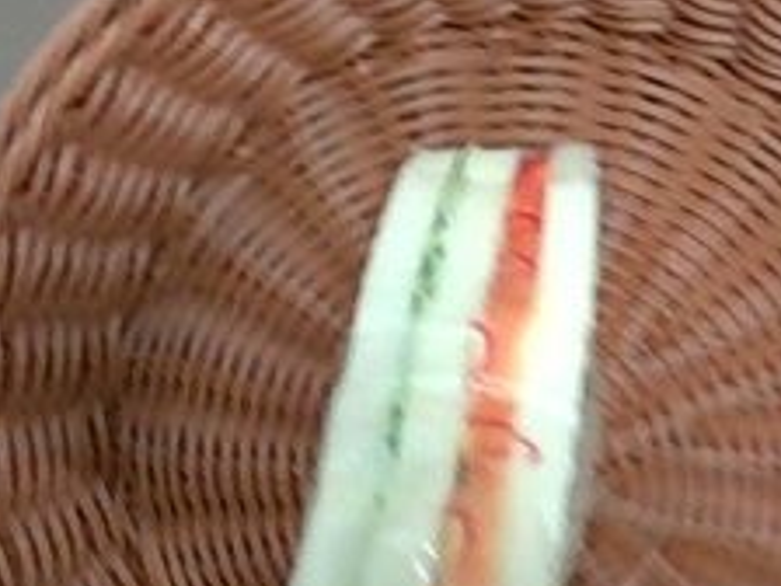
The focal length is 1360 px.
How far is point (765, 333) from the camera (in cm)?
33.6
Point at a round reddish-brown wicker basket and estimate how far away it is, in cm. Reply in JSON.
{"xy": [67, 238], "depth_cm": 32.7}
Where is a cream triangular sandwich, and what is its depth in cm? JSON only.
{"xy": [444, 469], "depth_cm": 26.7}
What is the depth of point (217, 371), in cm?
35.4
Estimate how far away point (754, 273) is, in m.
0.334
